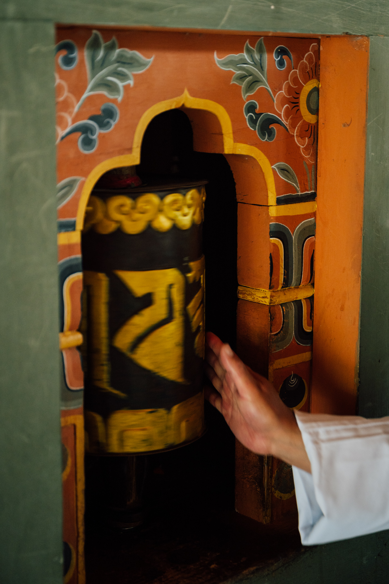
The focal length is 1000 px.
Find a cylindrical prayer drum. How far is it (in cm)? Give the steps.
Pixel: (143, 316)
Opposite edges: (140, 452), (147, 185)
Apparent size = √((147 − 140)² + (452 − 185)²) = 267 px
True size ≈ 33.0 cm
Depth = focal length × true size ÷ apparent size = 1000 × 33.0 ÷ 267 = 123.6 cm
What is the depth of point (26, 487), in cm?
108.3
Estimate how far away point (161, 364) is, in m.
1.253
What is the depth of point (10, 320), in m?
1.052
